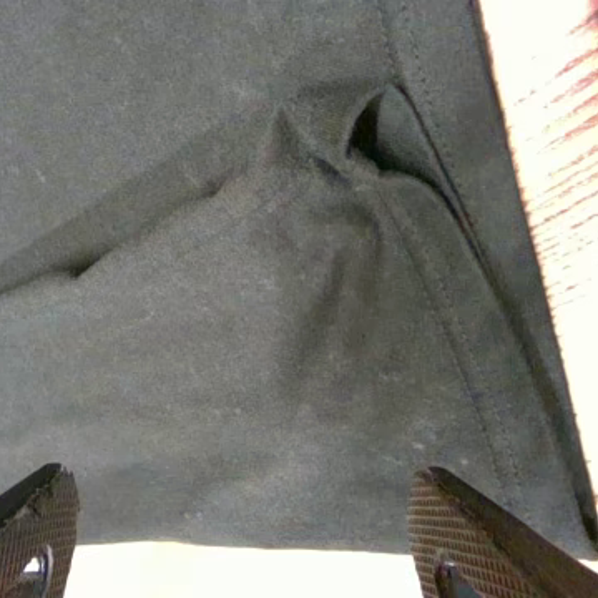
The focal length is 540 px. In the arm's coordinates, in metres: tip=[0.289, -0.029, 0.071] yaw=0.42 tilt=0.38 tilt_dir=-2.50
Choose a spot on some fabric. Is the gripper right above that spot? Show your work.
Fabric: at (122, 238)
Where the gripper would land: (341, 293)
Offset right in the picture ≈ -0.077 m
Offset up in the picture ≈ 0.005 m
Picture right, in the arm's axes = (cos(yaw), sin(yaw)) = (cos(0.42), sin(0.42)) = (0.913, 0.408)
Picture up, in the arm's axes = (-sin(yaw), cos(yaw)) = (-0.408, 0.913)
Move = offset right * picture right + offset up * picture up = -0.077 * (0.913, 0.408) + 0.005 * (-0.408, 0.913) = (-0.072, -0.027) m
New position = tip + move = (0.289, -0.029) + (-0.072, -0.027) = (0.217, -0.056) m
Distance to move = sqrt((-0.072)^2 + (-0.027)^2) = 0.077 m
Lined up (within 0.02 m)? 0.077 >= 0.02, so no
